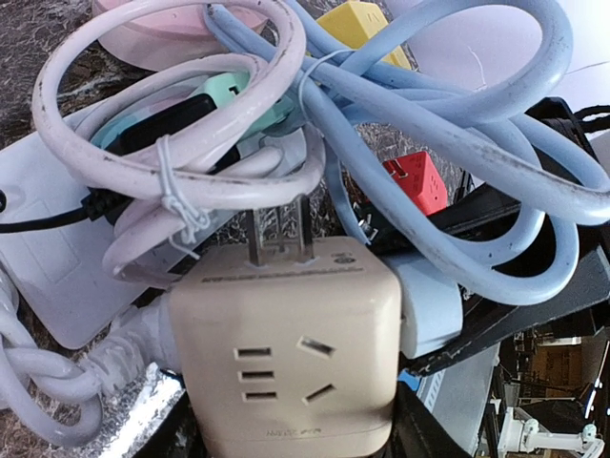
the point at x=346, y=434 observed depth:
7.3 centimetres
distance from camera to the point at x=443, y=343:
8.6 centimetres
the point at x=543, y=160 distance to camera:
8.0 centimetres
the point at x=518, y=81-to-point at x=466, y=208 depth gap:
3.4 centimetres
